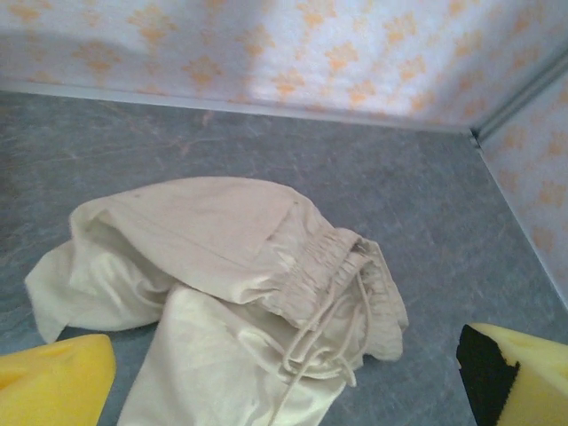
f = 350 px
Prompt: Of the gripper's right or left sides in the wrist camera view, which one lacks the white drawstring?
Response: left

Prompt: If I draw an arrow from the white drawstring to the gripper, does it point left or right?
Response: left

